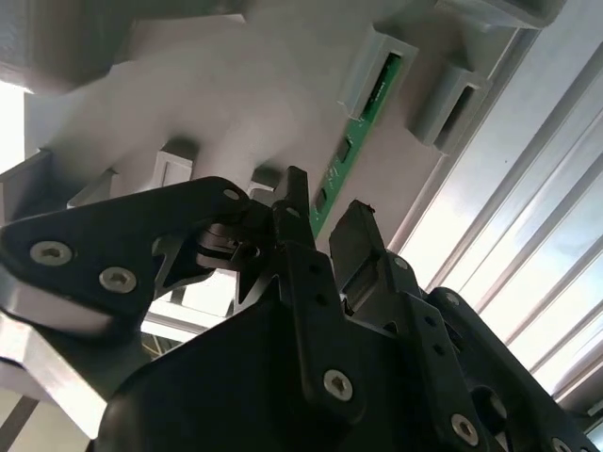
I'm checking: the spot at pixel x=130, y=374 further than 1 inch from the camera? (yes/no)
Yes
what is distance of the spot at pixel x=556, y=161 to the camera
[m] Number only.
0.203
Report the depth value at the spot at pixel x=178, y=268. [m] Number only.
0.099
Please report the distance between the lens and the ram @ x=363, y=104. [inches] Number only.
6.3
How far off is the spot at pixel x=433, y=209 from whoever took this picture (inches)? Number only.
8.6
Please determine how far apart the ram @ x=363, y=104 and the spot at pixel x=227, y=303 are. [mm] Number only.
164
